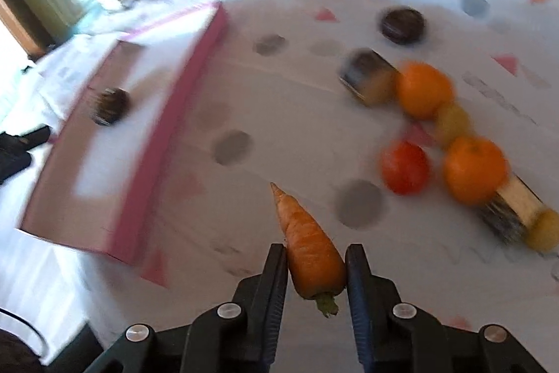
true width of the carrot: 1.8 cm.
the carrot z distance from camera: 11.2 cm.
